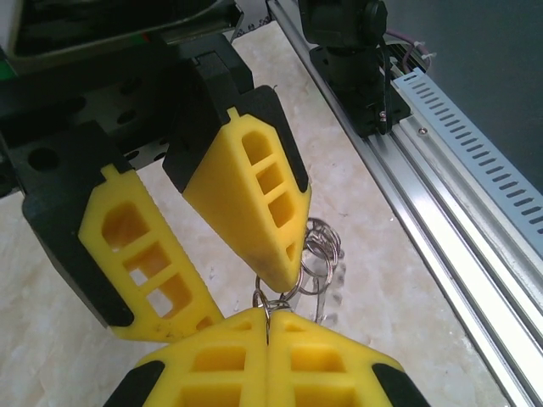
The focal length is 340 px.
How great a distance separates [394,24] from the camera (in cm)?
51.4

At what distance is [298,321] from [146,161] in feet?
0.314

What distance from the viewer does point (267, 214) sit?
0.365ft

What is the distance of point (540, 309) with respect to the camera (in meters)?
0.279

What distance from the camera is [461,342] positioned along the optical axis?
11.15 inches

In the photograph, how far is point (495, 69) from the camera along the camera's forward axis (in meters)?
0.415

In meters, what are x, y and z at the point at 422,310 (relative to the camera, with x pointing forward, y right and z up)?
(0.304, 0.144, -0.096)

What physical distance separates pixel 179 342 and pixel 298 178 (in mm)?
69

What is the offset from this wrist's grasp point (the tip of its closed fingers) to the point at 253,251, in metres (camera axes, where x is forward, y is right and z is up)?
(0.031, -0.005, 0.017)

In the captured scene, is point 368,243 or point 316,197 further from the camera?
point 316,197

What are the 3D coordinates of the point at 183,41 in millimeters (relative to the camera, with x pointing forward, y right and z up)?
(102, -25, 51)

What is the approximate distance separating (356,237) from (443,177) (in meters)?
0.117

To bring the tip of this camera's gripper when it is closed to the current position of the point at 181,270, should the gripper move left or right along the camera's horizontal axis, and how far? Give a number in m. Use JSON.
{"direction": "left", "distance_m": 0.024}

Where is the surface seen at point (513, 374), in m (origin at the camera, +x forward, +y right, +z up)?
(0.264, 0.198, -0.134)

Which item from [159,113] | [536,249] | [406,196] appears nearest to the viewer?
[159,113]

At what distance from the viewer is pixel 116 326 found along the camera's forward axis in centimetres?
8.2

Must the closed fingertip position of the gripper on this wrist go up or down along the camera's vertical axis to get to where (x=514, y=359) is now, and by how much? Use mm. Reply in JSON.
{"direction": "down", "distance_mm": 90}

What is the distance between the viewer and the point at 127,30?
0.283ft

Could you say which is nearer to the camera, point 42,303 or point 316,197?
point 316,197

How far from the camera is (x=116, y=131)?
0.350ft

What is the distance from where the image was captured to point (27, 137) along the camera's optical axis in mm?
79

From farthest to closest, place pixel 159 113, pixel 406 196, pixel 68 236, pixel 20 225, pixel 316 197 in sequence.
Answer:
pixel 20 225, pixel 316 197, pixel 406 196, pixel 159 113, pixel 68 236

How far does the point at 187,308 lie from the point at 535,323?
31.5cm

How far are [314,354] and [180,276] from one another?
4.1 cm

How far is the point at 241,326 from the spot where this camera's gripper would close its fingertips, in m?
0.015

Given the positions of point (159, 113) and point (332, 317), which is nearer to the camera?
point (159, 113)

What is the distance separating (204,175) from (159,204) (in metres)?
0.366
